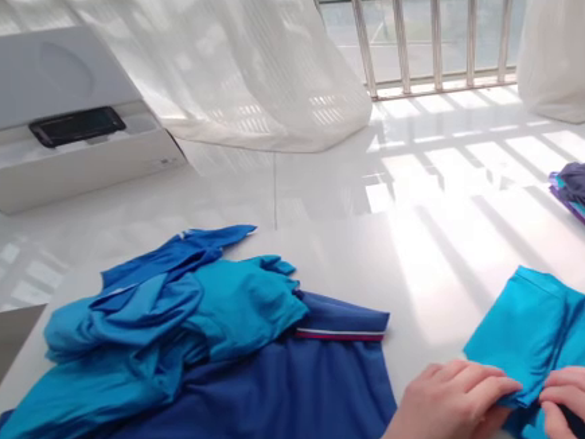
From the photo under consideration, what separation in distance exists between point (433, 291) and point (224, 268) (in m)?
0.268

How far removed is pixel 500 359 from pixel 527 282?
12.6cm

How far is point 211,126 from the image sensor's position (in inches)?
47.82

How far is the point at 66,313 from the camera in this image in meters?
0.623

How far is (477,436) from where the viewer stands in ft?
1.140

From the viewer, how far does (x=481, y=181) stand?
2.585 ft

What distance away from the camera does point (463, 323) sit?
47.0 centimetres

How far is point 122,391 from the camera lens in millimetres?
499

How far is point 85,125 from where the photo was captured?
1144 millimetres

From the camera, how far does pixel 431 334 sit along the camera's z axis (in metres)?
0.474

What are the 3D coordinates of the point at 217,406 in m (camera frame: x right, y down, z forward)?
(-0.062, 0.237, 0.476)

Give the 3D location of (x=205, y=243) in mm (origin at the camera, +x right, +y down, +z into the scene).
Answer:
(-117, 44, 692)

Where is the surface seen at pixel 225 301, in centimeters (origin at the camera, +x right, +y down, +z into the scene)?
(-6.7, 12.0, 53.8)

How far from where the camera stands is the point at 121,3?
971 millimetres
